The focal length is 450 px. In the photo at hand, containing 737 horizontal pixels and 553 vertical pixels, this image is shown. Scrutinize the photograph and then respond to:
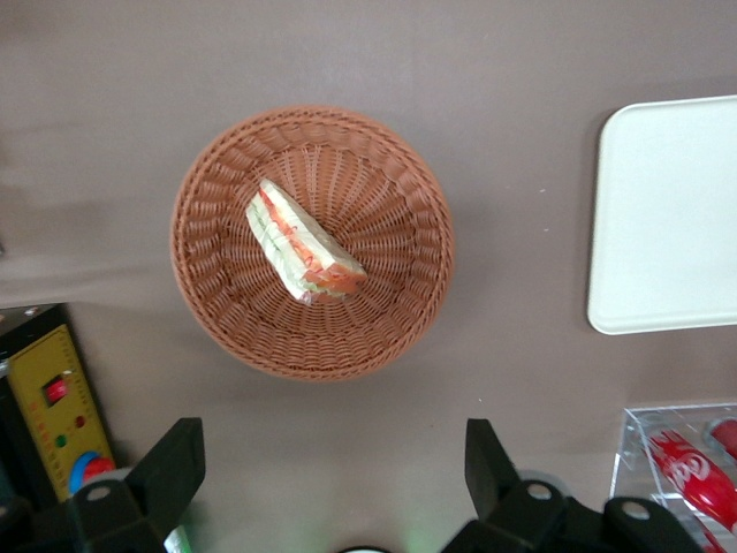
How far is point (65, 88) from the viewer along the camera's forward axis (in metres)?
0.46

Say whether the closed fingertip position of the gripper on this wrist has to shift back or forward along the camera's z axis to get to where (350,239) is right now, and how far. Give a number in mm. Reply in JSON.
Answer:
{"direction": "forward", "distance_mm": 340}

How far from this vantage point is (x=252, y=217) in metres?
0.47

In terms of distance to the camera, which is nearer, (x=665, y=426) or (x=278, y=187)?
(x=278, y=187)

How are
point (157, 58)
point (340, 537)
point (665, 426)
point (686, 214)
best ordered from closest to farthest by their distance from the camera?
point (157, 58) < point (686, 214) < point (665, 426) < point (340, 537)

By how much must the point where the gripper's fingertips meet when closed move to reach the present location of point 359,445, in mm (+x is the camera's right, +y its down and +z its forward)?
(-4, 169, 444)

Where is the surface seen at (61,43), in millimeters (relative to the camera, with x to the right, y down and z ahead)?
(-311, -240, 447)

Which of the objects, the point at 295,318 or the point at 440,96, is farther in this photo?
the point at 295,318

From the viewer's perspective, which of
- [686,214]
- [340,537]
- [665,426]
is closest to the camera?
[686,214]

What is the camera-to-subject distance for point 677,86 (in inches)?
18.36

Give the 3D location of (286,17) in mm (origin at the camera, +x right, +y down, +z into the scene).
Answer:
(-85, -264, 442)

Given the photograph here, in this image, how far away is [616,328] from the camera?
54.9cm

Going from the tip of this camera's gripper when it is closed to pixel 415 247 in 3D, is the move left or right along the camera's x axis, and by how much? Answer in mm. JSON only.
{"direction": "right", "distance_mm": 61}

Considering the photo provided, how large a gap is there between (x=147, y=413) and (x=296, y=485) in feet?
0.74

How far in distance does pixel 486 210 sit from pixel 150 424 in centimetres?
51.3

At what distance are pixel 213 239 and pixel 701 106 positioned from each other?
54.4cm

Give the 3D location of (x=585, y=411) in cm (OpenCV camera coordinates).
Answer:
(28.6, 17.3, 59.5)

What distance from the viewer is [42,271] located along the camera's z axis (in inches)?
20.60

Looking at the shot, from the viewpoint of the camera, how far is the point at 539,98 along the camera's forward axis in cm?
46.9

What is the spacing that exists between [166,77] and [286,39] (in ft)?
0.43

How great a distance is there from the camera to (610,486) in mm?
636

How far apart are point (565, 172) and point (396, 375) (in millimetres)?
313

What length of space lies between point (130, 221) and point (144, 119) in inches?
4.52

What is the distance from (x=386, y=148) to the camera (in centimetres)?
44.0

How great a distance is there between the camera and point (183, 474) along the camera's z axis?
133mm

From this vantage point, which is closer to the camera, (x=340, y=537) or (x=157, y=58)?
(x=157, y=58)

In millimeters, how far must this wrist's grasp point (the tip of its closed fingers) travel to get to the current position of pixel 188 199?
358
